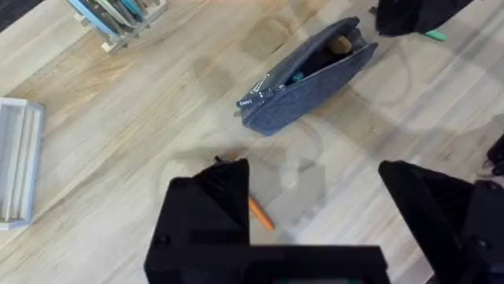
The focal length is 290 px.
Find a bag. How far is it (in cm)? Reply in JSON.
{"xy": [276, 106], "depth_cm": 40.6}
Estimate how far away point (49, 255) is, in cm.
42.9
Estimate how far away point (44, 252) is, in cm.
42.9
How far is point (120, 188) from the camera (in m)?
0.447
